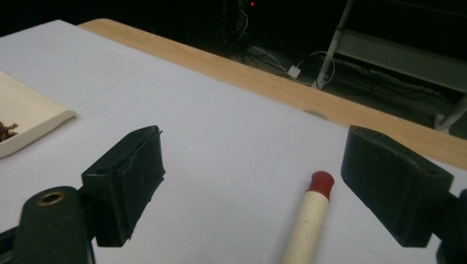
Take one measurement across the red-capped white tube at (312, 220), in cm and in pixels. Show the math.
Real size ~ 2.2 cm
Opposite edges: (298, 216), (323, 223)
Apparent size = sqrt((323 - 298)**2 + (223 - 216)**2) = 26 px
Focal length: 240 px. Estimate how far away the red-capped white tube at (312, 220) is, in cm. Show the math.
Distance from the camera = focal length * real size / apparent size = 240 * 2.2 / 26 = 20.3 cm
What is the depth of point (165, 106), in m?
0.322
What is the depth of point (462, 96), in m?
1.538
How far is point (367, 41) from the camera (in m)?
1.381
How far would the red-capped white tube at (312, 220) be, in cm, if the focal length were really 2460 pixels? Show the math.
Distance from the camera = focal length * real size / apparent size = 2460 * 2.2 / 26 = 208.2 cm
